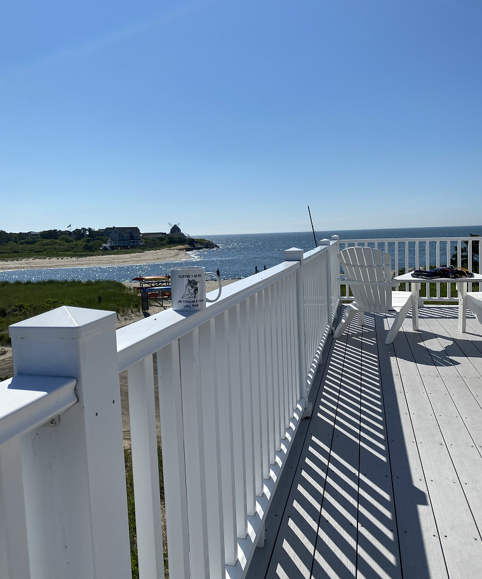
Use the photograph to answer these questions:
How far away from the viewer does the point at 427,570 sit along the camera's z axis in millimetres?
1578

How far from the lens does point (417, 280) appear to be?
16.6 ft

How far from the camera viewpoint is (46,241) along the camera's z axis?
1607 inches

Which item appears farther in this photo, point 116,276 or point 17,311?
point 116,276

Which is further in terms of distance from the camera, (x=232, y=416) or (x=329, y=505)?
(x=329, y=505)

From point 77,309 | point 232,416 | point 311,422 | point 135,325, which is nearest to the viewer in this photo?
point 77,309

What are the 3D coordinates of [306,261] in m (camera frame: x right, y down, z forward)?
(0.48, -0.20, 3.25)

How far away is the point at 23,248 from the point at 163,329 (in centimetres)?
4303

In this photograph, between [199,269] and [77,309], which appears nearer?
[77,309]

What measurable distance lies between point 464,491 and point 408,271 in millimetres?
5448

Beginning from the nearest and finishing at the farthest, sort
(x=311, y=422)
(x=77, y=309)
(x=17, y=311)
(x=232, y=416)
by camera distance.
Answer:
1. (x=77, y=309)
2. (x=232, y=416)
3. (x=311, y=422)
4. (x=17, y=311)

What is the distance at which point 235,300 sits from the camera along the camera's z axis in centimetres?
136

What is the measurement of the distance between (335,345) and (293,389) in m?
2.32

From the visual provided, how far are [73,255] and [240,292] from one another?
53.0 meters

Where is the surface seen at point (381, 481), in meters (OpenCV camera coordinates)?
(0.68, 0.92, 2.15)

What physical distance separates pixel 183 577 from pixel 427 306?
6.54 m

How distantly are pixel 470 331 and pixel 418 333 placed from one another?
23.5 inches

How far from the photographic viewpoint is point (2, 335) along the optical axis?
916 cm

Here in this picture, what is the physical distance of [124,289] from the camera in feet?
70.9

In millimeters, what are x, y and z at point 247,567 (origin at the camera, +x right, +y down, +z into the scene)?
(20, 867, 1392)

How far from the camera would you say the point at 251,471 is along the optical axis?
1621 millimetres

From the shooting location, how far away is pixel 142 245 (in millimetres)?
55625

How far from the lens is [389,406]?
3.04 metres
